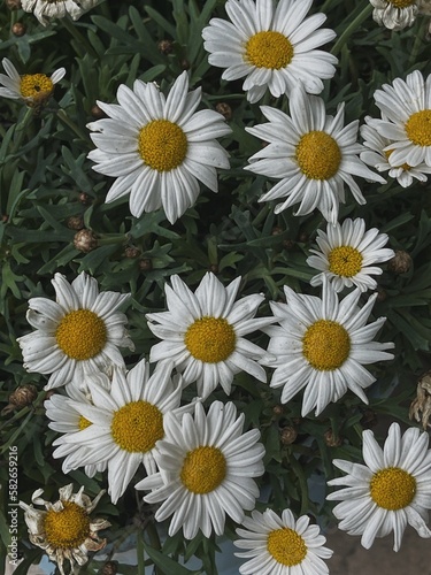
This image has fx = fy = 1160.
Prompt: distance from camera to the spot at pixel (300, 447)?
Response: Around 383mm

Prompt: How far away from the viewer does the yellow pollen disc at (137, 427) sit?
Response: Around 325mm

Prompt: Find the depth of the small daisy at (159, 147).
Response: Around 328mm

